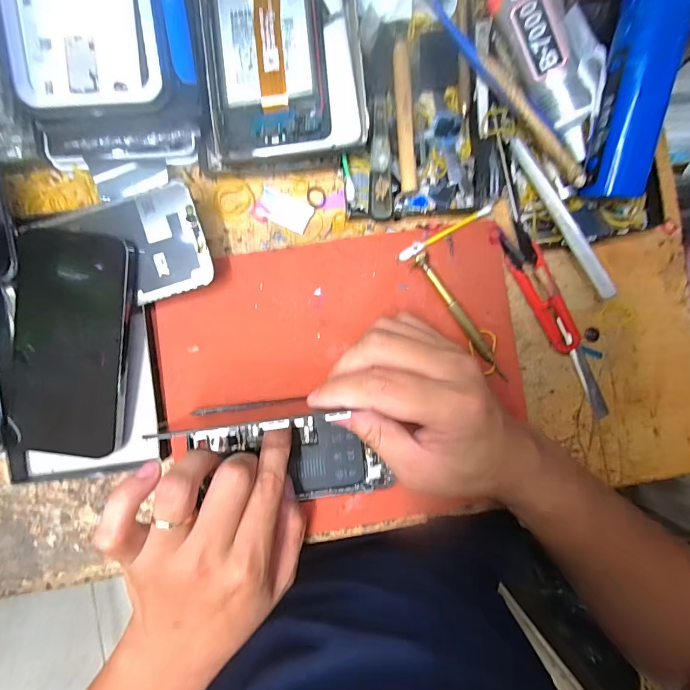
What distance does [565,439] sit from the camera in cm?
28.8

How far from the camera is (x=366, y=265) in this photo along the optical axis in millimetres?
277

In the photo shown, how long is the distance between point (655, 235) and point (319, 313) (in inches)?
10.25

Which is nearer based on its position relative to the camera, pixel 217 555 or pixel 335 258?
pixel 217 555

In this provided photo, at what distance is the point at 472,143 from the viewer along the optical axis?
0.28 metres

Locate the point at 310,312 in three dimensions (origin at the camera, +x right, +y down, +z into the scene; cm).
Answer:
(-2.5, -2.3, 27.5)

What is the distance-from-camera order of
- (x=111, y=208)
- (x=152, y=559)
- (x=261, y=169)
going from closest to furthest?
(x=152, y=559), (x=111, y=208), (x=261, y=169)

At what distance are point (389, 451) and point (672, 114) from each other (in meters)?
0.47

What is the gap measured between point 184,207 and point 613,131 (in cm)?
28.3

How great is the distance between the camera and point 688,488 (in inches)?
14.61

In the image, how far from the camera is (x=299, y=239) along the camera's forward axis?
0.28 meters

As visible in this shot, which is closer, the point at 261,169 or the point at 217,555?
the point at 217,555

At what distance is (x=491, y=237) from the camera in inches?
11.03

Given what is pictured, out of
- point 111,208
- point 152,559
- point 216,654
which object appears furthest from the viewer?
point 111,208

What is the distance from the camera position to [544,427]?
0.942 ft

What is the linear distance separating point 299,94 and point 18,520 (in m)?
0.34

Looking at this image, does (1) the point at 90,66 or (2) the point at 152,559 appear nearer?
(2) the point at 152,559

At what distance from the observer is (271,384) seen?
0.898 ft

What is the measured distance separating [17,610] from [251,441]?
1.26 metres

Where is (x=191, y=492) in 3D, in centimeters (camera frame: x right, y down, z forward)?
(-8.2, 7.9, 20.4)

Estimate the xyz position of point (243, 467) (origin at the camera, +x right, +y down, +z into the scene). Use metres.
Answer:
(-0.058, 0.070, 0.218)

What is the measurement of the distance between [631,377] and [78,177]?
428 millimetres

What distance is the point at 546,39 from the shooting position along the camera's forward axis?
0.812 ft
